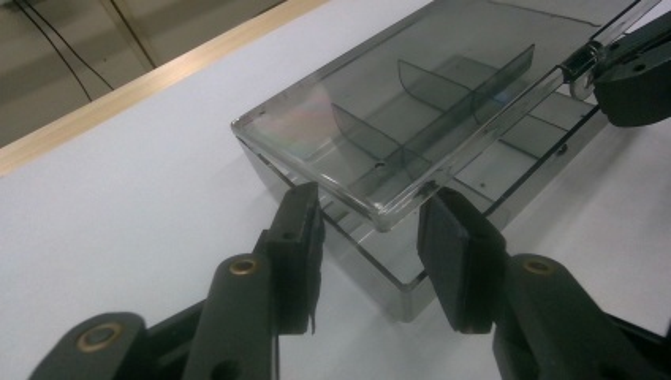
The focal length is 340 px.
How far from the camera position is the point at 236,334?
0.05 m

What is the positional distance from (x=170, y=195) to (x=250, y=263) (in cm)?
17.7

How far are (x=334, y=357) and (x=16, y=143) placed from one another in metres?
0.40

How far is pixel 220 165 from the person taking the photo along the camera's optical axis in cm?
23.3

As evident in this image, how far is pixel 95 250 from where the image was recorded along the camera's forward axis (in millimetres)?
204

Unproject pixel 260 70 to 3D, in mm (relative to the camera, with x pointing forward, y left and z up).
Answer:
(305, 67, 107)

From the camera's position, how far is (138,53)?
1248 millimetres

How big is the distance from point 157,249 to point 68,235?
2.77 inches

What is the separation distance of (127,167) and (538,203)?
268mm

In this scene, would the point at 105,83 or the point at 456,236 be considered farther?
the point at 105,83

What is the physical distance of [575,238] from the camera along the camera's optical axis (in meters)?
0.16

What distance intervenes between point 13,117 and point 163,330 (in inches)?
56.90

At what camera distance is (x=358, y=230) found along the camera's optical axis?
0.18 m

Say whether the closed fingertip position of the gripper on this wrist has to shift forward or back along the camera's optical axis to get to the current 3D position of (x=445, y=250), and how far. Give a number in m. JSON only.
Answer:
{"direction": "back", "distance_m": 0.031}

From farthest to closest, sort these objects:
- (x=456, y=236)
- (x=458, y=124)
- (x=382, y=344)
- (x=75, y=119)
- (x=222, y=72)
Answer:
(x=75, y=119), (x=222, y=72), (x=458, y=124), (x=382, y=344), (x=456, y=236)

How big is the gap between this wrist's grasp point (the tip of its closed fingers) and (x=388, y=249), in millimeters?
63

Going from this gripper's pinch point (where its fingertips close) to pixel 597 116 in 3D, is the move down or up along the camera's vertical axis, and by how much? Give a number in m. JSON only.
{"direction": "up", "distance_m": 0.041}

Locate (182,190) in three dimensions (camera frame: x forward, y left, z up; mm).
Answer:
(223, 100, 0)

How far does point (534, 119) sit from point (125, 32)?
1402mm

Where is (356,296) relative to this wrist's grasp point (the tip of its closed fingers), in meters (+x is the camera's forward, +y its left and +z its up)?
(0.044, 0.000, -0.041)

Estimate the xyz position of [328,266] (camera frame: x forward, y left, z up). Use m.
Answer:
(0.170, 0.004, -0.038)

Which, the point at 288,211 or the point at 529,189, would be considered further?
the point at 529,189

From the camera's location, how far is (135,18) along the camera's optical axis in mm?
1197

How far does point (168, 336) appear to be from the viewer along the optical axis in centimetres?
6.5

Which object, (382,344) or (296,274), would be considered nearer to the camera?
(296,274)

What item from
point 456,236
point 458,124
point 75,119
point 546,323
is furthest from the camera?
point 75,119

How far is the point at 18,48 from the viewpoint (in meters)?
1.02
